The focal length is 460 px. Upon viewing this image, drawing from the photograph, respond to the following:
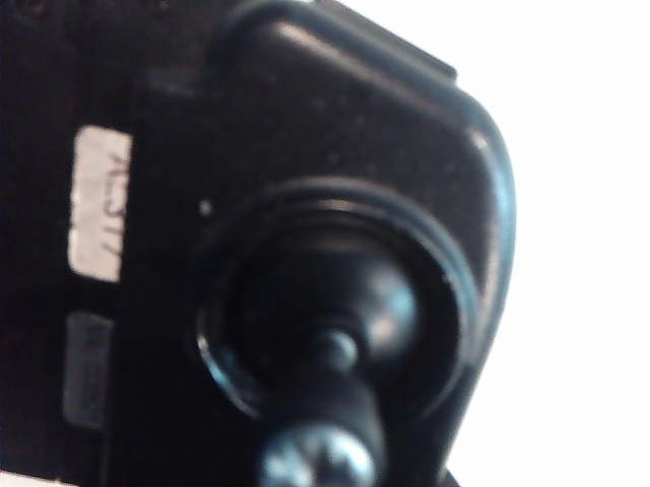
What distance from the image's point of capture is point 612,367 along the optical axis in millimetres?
98

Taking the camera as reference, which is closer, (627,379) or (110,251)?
(110,251)

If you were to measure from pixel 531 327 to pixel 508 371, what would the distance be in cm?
1.1

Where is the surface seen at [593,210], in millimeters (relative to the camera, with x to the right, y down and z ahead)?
(49, -6, 86)

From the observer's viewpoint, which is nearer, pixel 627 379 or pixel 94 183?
pixel 94 183

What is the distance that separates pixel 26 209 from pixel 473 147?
0.058 metres

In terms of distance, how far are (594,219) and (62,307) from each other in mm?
91

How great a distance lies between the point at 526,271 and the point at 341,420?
65mm

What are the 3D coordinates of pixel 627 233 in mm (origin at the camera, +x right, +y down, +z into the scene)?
(56, -2, 88)

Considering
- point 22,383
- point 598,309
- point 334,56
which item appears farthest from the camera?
point 598,309

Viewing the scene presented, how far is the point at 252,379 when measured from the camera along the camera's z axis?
0.056 meters

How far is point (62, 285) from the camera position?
6.6 cm

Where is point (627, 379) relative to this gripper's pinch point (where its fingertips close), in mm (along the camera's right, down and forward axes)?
(72, -8, 3)

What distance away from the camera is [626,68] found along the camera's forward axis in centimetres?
7.8

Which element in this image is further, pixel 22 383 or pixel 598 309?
pixel 598 309

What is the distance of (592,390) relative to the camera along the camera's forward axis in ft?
0.327

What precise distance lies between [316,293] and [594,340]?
7.3cm

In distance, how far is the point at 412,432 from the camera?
0.058 meters

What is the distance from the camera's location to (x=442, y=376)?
5.5 centimetres

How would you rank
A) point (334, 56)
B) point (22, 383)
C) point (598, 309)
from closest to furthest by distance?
1. point (334, 56)
2. point (22, 383)
3. point (598, 309)

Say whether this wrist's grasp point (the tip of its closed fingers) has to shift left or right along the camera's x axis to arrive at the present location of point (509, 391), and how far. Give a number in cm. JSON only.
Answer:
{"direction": "right", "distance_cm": 4.8}

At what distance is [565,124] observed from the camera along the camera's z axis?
8.1 centimetres

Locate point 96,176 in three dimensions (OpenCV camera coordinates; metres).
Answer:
(-0.030, -0.009, 0.061)

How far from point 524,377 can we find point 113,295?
0.272ft

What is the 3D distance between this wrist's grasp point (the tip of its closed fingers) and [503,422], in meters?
0.048

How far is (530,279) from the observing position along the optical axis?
92mm
